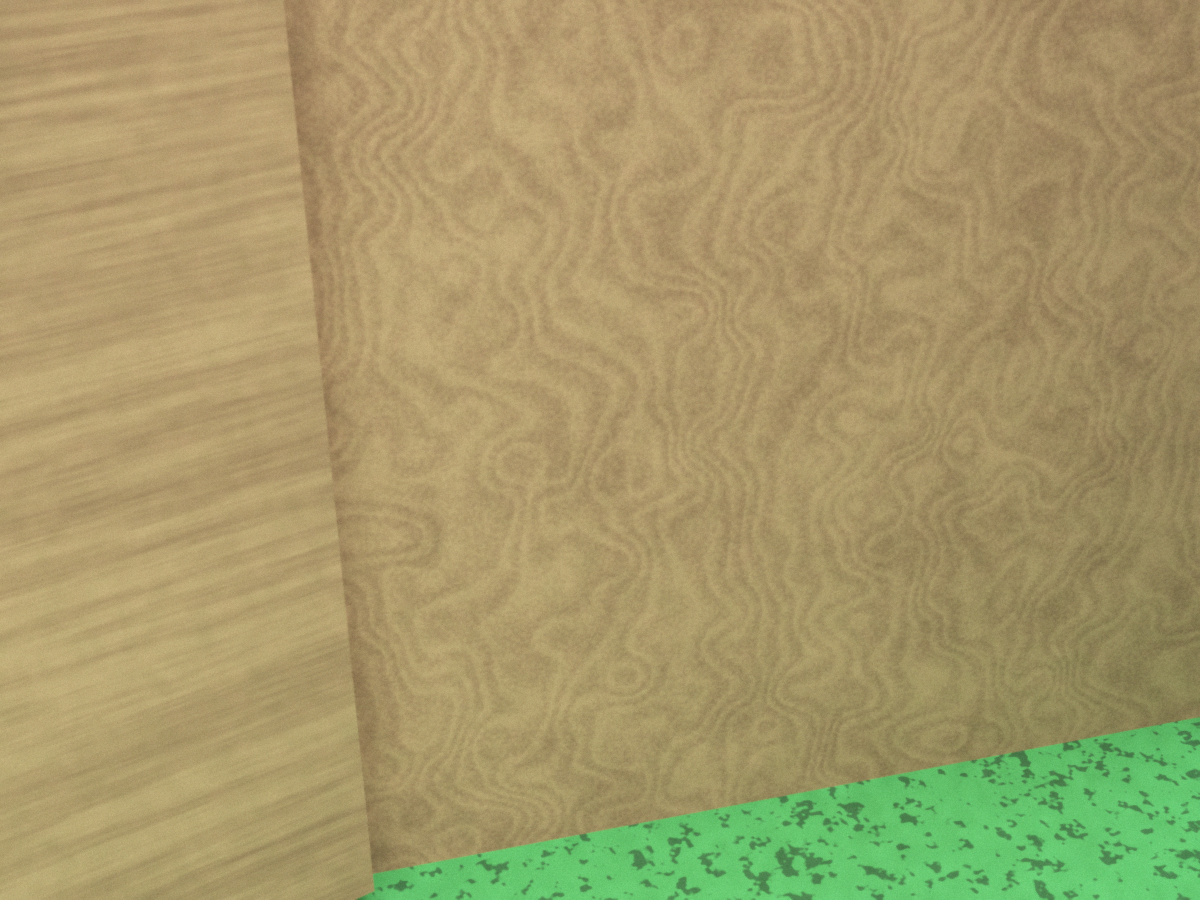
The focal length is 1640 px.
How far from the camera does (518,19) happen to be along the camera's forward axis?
0.336m

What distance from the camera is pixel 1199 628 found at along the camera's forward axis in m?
0.463

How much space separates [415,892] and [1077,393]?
211 millimetres

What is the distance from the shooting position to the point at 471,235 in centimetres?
35.4

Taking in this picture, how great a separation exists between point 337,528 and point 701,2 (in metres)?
0.143

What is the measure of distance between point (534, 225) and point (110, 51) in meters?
0.098

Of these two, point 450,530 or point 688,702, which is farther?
point 688,702

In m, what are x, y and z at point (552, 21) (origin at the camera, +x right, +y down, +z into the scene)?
(-0.010, -0.089, 0.338)

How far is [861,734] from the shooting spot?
1.469ft

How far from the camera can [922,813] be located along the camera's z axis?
443mm

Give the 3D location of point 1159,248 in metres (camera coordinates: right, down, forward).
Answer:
(0.138, -0.050, 0.402)

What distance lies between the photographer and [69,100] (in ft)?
0.974

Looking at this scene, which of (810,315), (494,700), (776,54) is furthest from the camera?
(494,700)

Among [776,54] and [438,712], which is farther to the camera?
[438,712]

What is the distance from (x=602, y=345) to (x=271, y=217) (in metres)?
0.084

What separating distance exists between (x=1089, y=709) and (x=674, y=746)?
0.125m

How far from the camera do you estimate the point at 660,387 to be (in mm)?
383

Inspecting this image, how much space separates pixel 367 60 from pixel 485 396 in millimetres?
81

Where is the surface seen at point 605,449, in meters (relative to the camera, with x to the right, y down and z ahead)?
(0.001, 0.000, 0.387)

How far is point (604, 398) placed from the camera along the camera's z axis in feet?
1.249

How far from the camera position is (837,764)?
0.450 metres

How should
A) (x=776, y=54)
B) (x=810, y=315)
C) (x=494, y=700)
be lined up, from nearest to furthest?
(x=776, y=54), (x=810, y=315), (x=494, y=700)

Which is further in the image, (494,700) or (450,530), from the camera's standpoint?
(494,700)
